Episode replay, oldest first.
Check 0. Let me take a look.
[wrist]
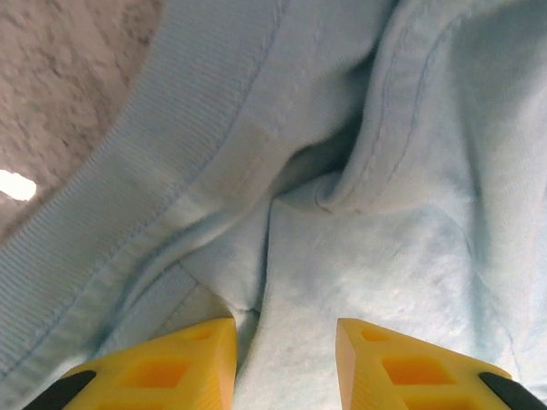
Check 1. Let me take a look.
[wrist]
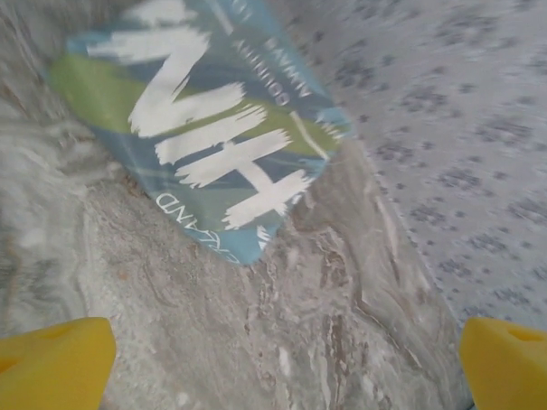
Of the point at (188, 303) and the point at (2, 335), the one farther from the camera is the point at (188, 303).
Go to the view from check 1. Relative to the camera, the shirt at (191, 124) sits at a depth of 0.286 m.
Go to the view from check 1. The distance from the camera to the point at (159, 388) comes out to 0.291 m.
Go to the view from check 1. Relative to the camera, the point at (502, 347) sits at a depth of 0.076 m.
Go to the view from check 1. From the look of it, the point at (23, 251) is 0.240 m from the camera.
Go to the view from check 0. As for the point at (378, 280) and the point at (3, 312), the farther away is the point at (378, 280).
